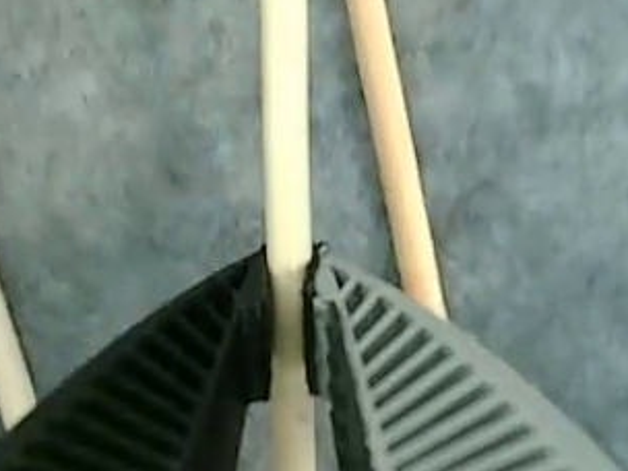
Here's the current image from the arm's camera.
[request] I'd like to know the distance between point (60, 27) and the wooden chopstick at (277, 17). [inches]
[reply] Approximately 1.9 in
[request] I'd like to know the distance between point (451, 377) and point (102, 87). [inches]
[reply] Approximately 3.2 in
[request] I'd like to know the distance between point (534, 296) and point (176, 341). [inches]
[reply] Approximately 2.3 in
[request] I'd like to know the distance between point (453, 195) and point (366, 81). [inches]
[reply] Approximately 0.9 in
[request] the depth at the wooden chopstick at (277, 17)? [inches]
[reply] Approximately 4.7 in
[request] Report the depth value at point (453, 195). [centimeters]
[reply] Approximately 14.5 cm
